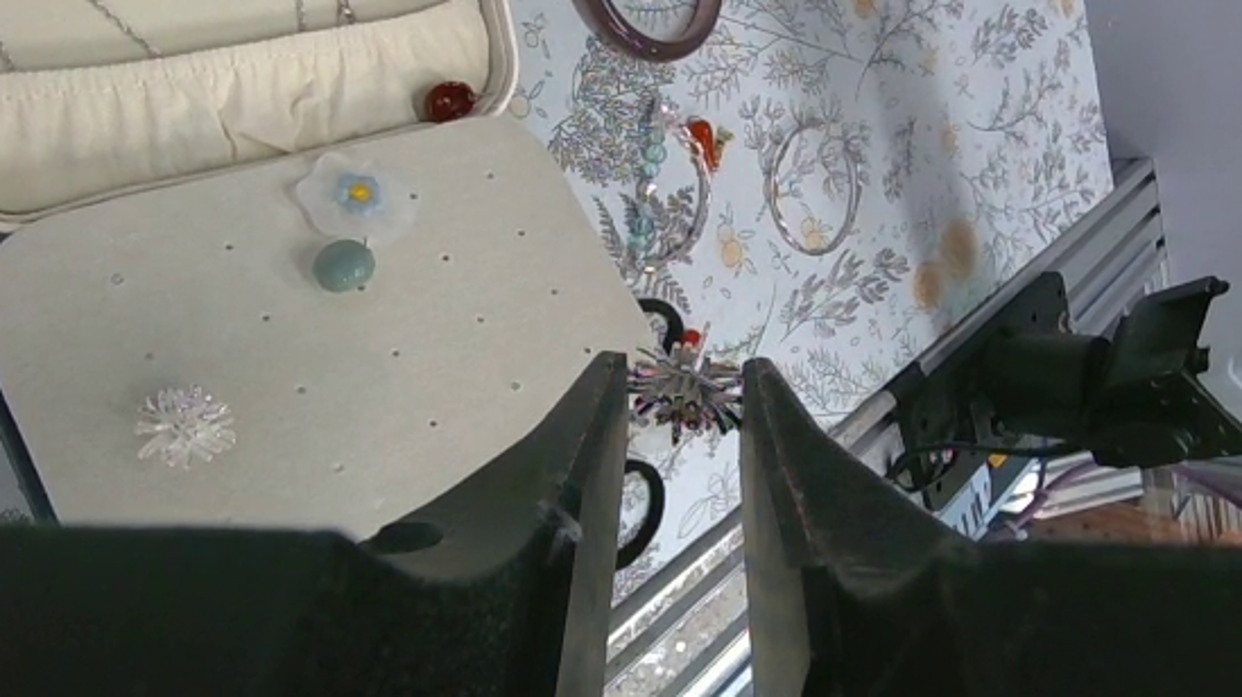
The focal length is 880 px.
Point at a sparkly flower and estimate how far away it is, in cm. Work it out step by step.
Position in the image: (351, 202)
Edge pixels: (310, 173), (402, 235)
Size in pixels = sqrt((402 - 310)**2 + (235 - 173)**2) = 111 px
Real size ~ 2.9 cm
Distance from the camera = focal length * real size / size in pixels = 880 * 2.9 / 111 = 23.0 cm
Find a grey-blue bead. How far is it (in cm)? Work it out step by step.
Position in the image: (345, 265)
Edge pixels: (313, 265), (374, 265)
Size in pixels = 374 - 313 = 61 px
Real size ~ 1.5 cm
Distance from the camera = focal length * real size / size in pixels = 880 * 1.5 / 61 = 21.6 cm
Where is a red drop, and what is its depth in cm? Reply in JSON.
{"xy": [451, 100], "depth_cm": 27.5}
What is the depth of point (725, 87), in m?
0.392
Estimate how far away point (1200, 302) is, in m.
0.438
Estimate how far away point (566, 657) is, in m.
0.085
